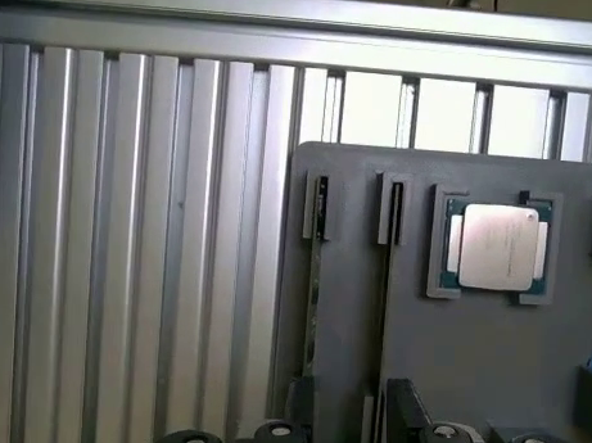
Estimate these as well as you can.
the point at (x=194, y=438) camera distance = 10.2 centimeters
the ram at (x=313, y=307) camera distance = 25.6 centimeters
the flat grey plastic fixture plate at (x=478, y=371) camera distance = 26.2 centimeters
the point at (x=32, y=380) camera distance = 27.8 centimeters
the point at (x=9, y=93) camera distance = 27.9 centimeters
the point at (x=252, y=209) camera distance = 27.7 centimeters
